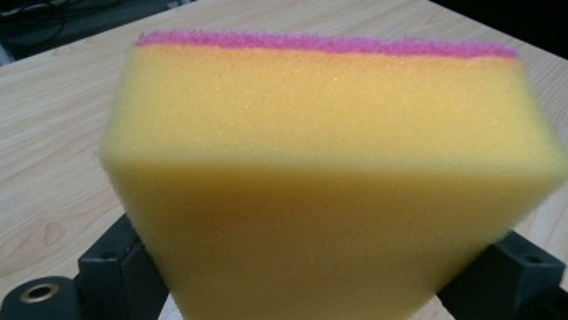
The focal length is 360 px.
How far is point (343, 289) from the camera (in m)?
0.078
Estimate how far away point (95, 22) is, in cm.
156.0
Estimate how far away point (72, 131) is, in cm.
24.1
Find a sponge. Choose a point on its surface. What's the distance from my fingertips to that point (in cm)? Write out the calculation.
Where the fingertips would meet: pixel (294, 219), depth ≈ 11.4 cm
Sponge: pixel (335, 188), depth ≈ 4.8 cm
Ahead = object depth - fingertip depth = 4.8 - 11.4 = -6.6 cm
Right of the fingertips ≈ 0.0 cm
Down from the fingertips ≈ -0.8 cm
Straight-line distance = sqrt(ahead^2 + right^2 + down^2) = sqrt((-6.6)^2 + 0.0^2 + (-0.8)^2) = 6.6 cm
